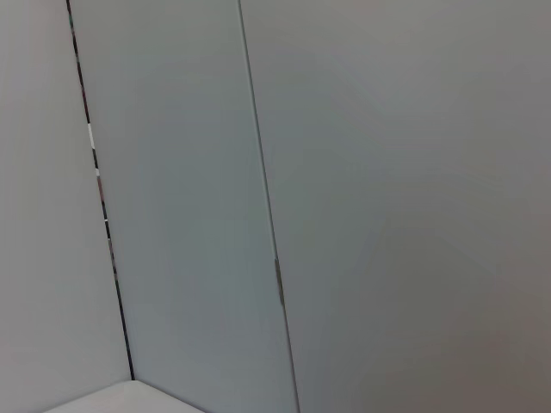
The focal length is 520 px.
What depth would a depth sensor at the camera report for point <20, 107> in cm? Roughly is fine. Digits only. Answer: 75
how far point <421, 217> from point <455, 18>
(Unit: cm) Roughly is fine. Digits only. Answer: 14
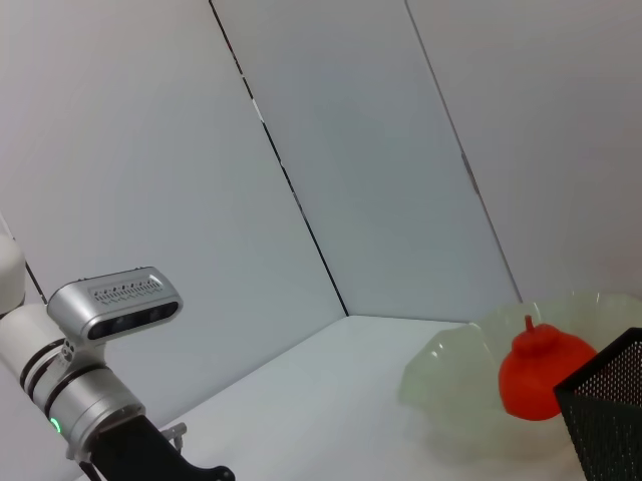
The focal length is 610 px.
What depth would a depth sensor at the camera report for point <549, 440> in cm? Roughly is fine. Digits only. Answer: 45
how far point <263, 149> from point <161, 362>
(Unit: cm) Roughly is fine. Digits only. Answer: 37
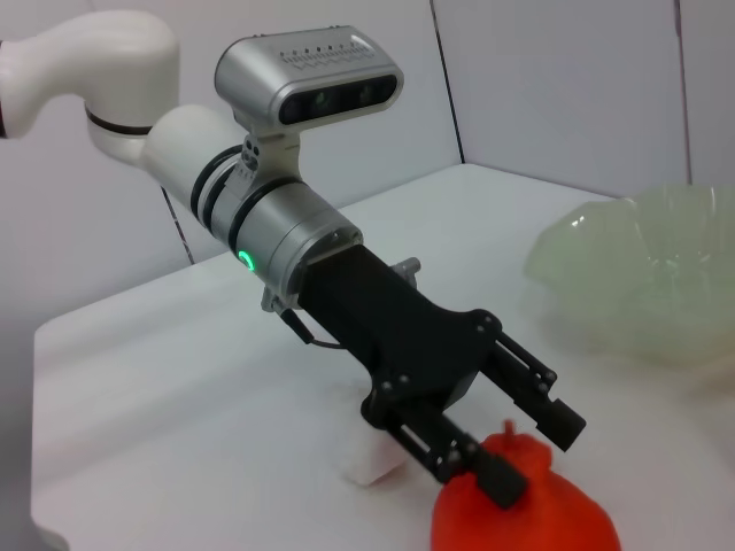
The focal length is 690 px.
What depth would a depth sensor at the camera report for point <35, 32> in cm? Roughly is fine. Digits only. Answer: 76
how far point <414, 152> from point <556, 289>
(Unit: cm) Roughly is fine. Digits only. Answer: 53
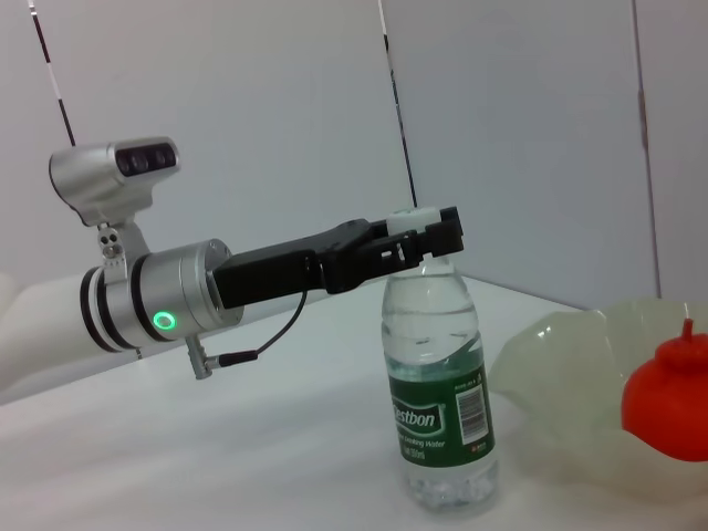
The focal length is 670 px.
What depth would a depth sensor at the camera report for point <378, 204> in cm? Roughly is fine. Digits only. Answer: 93
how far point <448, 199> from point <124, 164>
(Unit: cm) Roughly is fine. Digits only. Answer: 54
